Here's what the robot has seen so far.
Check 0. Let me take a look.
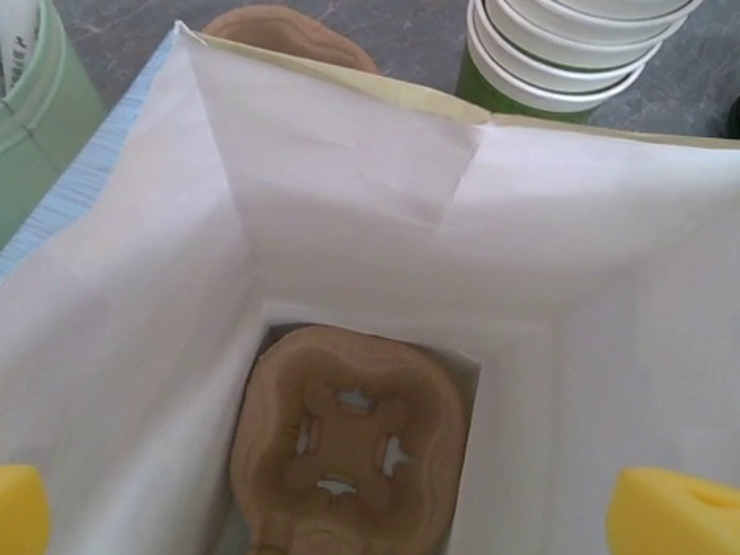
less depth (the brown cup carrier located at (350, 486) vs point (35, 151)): point (35, 151)
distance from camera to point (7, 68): 22.7 centimeters
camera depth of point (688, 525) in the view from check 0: 7.9 centimeters
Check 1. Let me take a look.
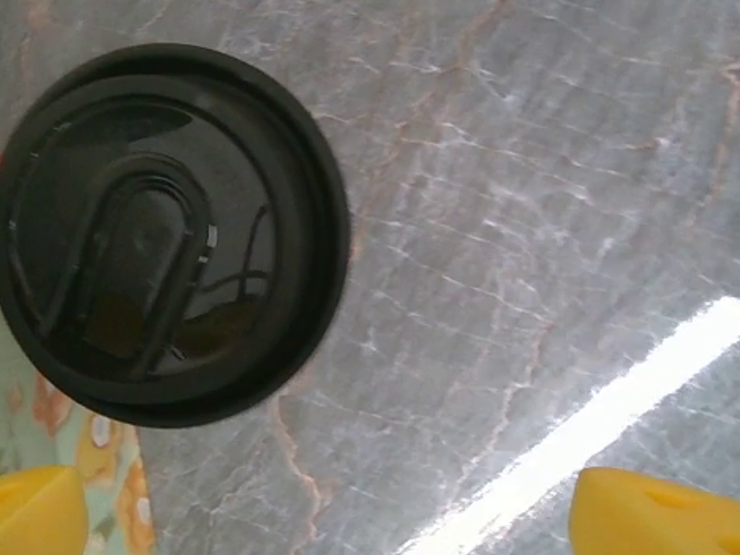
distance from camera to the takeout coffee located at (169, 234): 12.8 centimeters
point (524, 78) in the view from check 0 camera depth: 29.2 centimeters
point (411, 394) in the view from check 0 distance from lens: 31.8 centimeters
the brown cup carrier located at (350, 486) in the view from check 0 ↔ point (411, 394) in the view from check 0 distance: 5.6 centimeters
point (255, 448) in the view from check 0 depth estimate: 29.4 centimeters
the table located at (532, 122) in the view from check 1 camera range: 24.4 centimeters
